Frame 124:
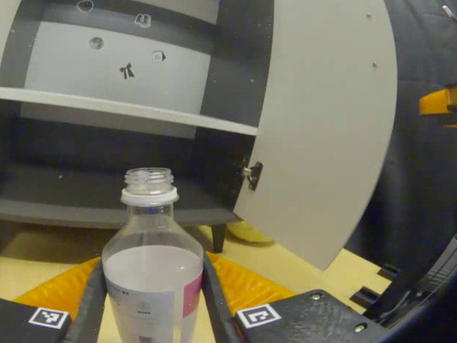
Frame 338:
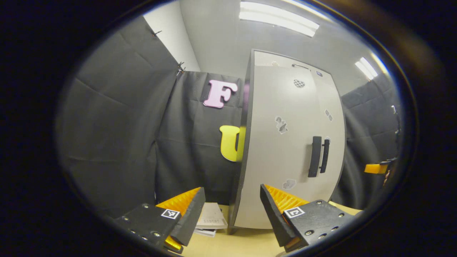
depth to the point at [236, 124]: 1044 mm.
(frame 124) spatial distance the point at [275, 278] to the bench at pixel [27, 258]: 477 mm.
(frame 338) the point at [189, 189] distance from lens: 813 mm.
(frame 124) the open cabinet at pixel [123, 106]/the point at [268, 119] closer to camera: The open cabinet at pixel [123, 106].
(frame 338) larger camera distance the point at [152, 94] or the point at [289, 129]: The point at [152, 94].
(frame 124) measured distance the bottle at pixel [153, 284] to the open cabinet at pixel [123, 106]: 307 mm.
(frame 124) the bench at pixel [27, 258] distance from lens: 267 mm.
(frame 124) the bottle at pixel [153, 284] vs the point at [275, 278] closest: The bottle at pixel [153, 284].
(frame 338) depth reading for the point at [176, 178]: 802 mm.
